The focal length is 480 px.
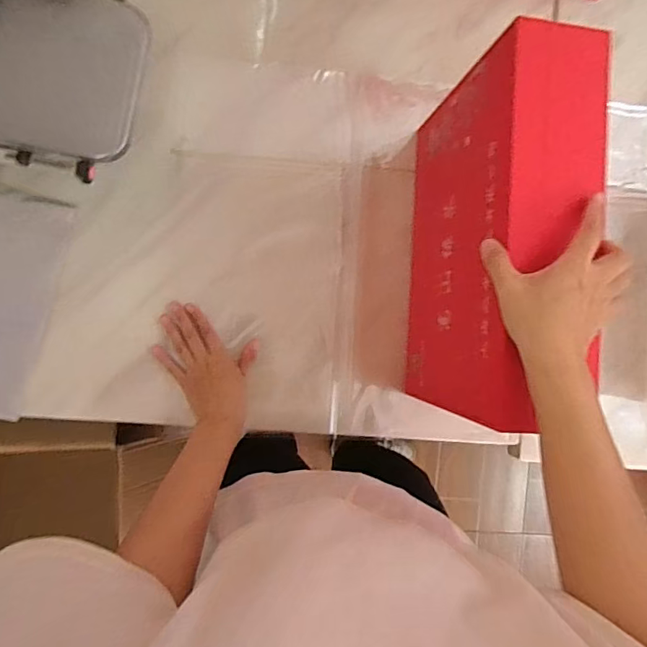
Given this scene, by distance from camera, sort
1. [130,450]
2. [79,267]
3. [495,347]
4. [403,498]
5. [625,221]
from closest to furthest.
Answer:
[495,347] → [403,498] → [79,267] → [625,221] → [130,450]

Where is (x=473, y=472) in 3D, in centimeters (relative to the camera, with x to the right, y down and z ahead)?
(44.6, 44.2, 142.9)

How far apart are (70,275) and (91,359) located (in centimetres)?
10.4

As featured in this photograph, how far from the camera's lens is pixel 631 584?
1.059 ft

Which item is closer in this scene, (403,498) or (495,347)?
(495,347)

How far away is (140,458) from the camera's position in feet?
2.62

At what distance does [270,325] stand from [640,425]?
55.2cm

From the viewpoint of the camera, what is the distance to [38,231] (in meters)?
0.66

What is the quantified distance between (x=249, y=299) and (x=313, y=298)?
85 millimetres

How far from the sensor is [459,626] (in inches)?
10.55

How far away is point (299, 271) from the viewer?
0.63 m

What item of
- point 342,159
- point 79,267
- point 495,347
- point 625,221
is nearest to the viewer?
point 495,347

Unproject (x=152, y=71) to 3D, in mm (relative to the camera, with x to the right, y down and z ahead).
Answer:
(-211, -310, 582)

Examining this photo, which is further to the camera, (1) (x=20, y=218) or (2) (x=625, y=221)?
(2) (x=625, y=221)

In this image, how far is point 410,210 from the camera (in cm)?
64.3

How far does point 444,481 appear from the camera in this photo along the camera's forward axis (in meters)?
1.41

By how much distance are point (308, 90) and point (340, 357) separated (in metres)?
0.36

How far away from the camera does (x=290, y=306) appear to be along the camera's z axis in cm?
63.1

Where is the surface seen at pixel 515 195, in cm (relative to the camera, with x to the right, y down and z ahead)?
(16.4, -10.9, 41.0)

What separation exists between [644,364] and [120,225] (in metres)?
0.75

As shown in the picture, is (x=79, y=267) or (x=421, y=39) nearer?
(x=79, y=267)

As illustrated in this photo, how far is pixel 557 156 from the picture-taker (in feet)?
1.37

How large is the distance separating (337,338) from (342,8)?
0.44m
